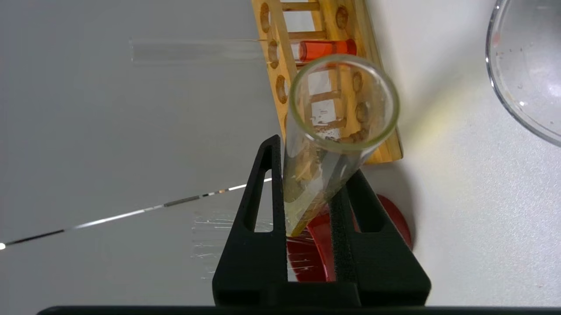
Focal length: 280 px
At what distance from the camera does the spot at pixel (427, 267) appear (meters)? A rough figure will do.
That's 0.23 m.
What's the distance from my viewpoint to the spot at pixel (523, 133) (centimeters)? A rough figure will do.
Its depth is about 15 cm.
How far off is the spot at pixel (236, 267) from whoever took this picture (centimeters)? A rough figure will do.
7 cm or so.
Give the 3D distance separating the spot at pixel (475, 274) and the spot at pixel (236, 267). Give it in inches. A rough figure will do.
Just about 8 in.
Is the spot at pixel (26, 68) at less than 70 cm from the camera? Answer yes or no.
Yes.
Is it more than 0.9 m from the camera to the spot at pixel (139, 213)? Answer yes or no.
No.
